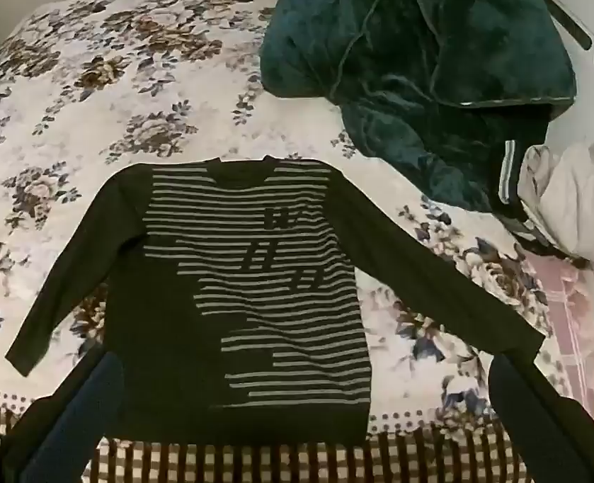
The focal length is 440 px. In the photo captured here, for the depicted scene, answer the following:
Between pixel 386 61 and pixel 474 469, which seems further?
pixel 386 61

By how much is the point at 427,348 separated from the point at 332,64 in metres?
0.700

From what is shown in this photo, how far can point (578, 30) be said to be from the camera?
0.878 meters

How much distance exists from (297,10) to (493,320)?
901 millimetres

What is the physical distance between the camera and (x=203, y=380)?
65.4 centimetres

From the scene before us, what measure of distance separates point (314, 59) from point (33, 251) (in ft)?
2.578

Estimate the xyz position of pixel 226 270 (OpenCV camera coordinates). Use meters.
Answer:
(-0.128, 0.052, 0.780)

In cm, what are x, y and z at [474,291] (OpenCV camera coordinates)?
(33.6, 9.7, 77.5)

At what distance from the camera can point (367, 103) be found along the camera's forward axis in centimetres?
99.3

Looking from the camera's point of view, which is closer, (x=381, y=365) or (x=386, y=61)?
(x=381, y=365)

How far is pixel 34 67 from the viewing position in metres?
1.169

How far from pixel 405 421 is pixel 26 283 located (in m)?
0.733

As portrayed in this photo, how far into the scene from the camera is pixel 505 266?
0.814 m

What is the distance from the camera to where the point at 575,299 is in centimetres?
78.6

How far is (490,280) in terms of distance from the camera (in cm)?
79.7

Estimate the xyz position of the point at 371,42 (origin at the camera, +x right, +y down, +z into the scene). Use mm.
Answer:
(183, -492, 988)

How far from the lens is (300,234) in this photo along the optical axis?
832mm

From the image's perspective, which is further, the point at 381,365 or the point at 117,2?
the point at 117,2

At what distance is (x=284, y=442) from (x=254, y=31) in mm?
1157

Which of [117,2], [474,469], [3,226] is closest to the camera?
[474,469]

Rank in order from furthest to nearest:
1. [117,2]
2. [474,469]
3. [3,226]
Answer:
[117,2]
[3,226]
[474,469]

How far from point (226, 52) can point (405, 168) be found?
0.638 m

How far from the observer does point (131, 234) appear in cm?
80.6
